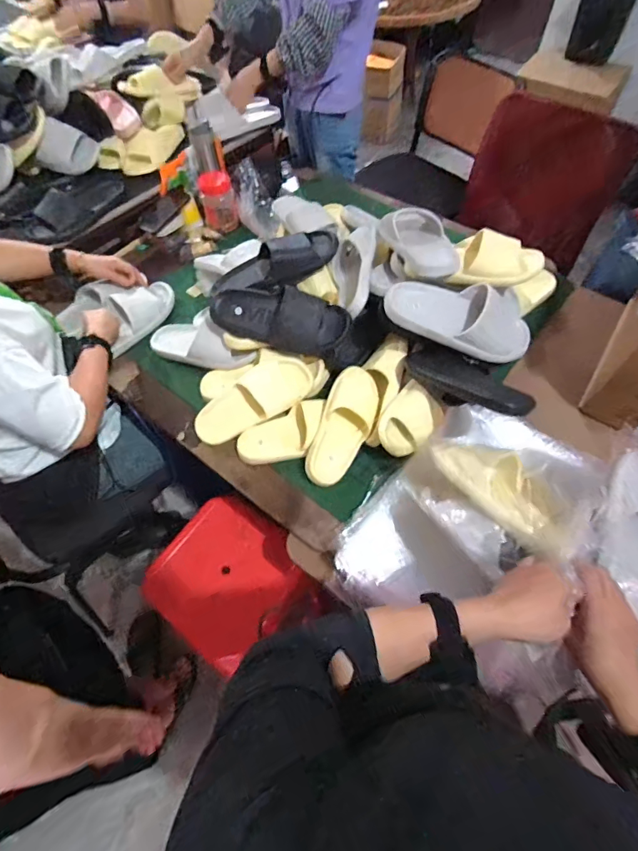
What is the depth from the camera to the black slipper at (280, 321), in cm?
88.6
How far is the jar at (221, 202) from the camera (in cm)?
117.8
